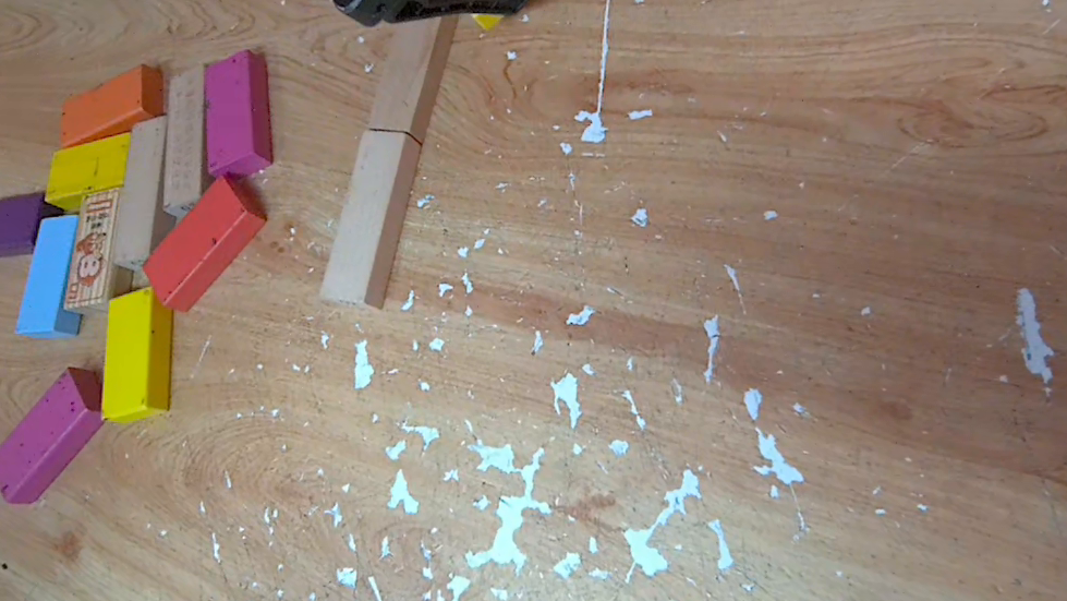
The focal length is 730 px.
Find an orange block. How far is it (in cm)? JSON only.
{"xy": [118, 103], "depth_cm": 41.6}
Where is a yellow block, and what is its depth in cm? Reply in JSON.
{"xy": [140, 321], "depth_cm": 36.4}
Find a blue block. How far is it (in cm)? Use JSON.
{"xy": [45, 321], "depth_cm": 38.9}
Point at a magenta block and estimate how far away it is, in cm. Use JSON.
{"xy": [59, 424], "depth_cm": 36.2}
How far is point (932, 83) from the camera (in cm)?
27.4
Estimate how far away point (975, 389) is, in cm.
24.1
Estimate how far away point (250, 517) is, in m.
0.324
